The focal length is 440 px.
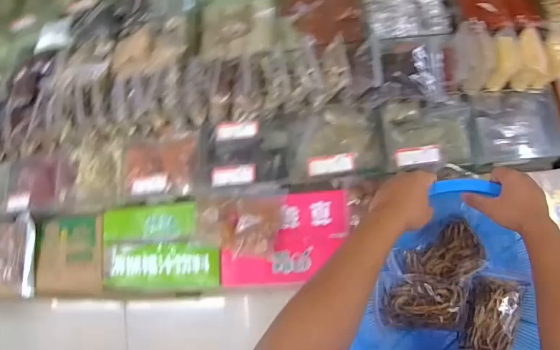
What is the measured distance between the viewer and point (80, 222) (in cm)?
107.8

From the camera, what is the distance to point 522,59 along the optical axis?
78.4 centimetres

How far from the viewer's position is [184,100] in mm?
890

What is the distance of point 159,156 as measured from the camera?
1027mm

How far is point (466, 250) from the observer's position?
2.147 ft

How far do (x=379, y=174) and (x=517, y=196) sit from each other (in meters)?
0.415

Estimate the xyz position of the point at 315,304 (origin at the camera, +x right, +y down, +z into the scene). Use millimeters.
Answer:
(37, 139, 459)

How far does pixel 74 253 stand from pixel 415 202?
897 millimetres

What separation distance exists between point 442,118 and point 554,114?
0.282m

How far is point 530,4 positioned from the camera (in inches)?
33.70

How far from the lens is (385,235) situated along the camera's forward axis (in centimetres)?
53.2

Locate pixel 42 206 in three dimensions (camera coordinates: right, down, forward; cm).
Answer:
(-63.9, 7.7, 105.4)

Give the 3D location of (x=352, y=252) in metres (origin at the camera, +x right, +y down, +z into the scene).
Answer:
(0.086, 0.092, 0.512)

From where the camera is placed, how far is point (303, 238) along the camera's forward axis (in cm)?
94.1

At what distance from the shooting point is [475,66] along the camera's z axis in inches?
31.42
